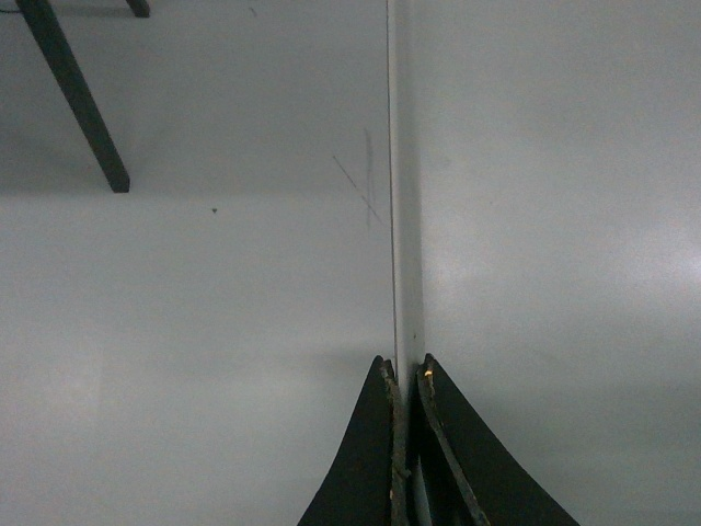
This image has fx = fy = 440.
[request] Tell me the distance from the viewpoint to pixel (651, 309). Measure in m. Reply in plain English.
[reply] Pixel (651, 309) has a depth from the camera of 0.112 m.
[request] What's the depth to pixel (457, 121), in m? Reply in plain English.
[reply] In this image, the depth of pixel (457, 121) is roughly 0.130 m.
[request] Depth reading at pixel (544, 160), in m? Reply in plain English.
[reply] The distance between the lens and pixel (544, 160) is 0.121 m.
